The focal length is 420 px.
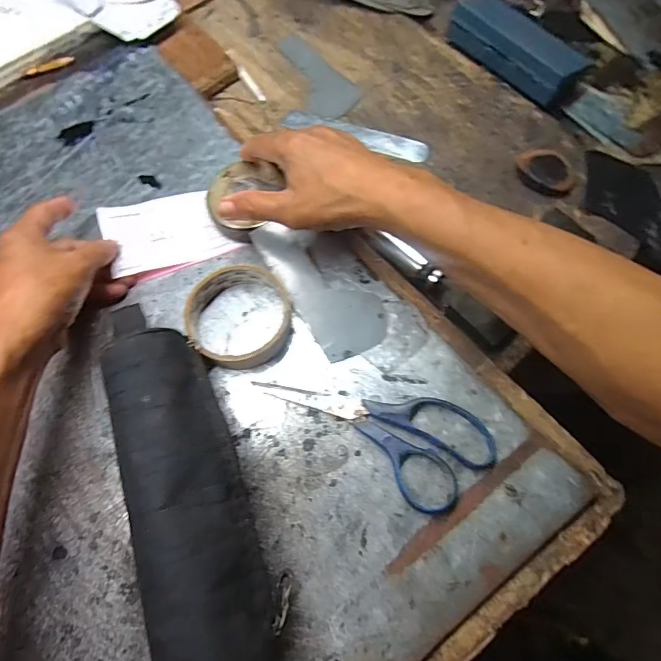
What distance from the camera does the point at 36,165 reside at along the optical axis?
0.412m

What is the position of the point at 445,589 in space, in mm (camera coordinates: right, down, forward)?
(74, 168, 269)

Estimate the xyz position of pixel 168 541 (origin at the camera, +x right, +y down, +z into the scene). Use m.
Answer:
(-0.091, 0.119, 0.224)

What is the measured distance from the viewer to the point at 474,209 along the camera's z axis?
0.256m

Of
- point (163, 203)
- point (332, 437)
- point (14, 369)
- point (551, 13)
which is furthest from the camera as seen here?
point (551, 13)

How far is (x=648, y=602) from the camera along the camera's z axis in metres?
1.010

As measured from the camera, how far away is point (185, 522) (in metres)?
0.231

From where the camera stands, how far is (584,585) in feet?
3.593

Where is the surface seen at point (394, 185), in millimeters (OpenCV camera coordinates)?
(40, -91, 270)

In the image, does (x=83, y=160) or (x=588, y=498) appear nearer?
(x=588, y=498)

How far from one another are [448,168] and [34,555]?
1.617ft

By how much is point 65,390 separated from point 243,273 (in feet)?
0.565

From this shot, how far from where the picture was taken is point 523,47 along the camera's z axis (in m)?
0.470

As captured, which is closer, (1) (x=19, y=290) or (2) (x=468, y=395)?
(1) (x=19, y=290)

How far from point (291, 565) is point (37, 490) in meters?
0.198

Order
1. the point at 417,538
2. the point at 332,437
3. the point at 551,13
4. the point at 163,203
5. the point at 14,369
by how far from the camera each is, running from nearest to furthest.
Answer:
the point at 14,369, the point at 417,538, the point at 332,437, the point at 163,203, the point at 551,13

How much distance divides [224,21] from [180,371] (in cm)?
48.1

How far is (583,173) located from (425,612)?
42.2cm

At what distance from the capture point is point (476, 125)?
46.4cm

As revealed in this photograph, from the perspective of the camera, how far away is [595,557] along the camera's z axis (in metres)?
1.093

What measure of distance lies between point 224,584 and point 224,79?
0.493m

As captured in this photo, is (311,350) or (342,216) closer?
(342,216)

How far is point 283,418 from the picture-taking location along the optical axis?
0.317 meters
